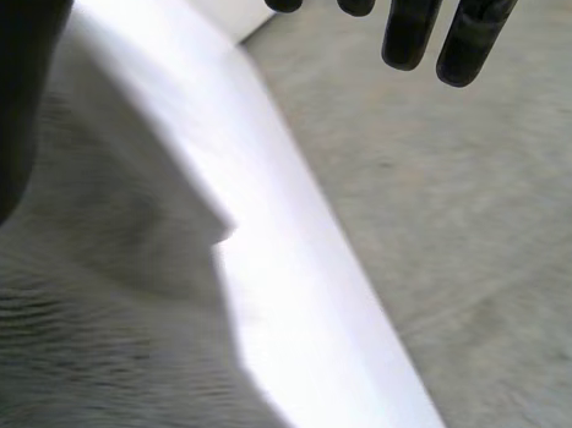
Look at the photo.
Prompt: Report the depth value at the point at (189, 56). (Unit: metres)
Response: 0.559 metres

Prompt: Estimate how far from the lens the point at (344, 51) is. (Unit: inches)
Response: 30.0 inches

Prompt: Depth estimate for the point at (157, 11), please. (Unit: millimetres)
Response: 565 millimetres

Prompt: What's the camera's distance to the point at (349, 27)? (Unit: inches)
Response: 30.2 inches

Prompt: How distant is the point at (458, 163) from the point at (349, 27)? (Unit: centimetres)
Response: 29.3 centimetres

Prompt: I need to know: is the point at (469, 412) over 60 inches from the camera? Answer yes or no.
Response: No

